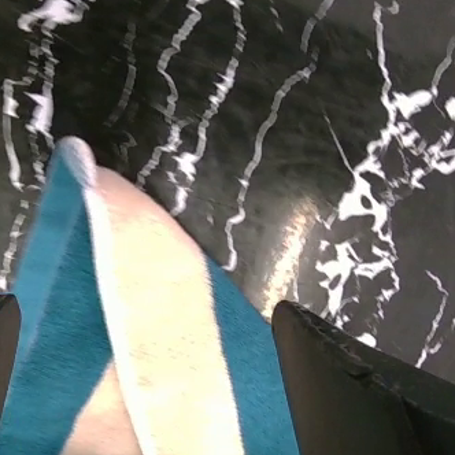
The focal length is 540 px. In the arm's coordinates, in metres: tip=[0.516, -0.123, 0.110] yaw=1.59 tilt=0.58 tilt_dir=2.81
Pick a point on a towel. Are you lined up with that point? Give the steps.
Towel: pixel (145, 446)
Where the gripper would land: (113, 244)
Error right in the picture ~ 0.021 m
Error up in the picture ~ -0.122 m
Picture right, in the arm's axes = (cos(yaw), sin(yaw)) = (cos(1.59), sin(1.59)) = (-0.019, 1.000)
Picture up, in the arm's axes = (-sin(yaw), cos(yaw)) = (-1.000, -0.019)
Move = error right * picture right + error up * picture up = 0.021 * (-0.019, 1.000) + (-0.122) * (-1.000, -0.019) = (0.122, 0.023) m
Goal = tip + move = (0.516, -0.123) + (0.122, 0.023) = (0.638, -0.100) m
Length of the move = sqrt(0.122**2 + 0.023**2) = 0.124 m
Lined up (within 0.02 m)? 0.124 >= 0.02, so no
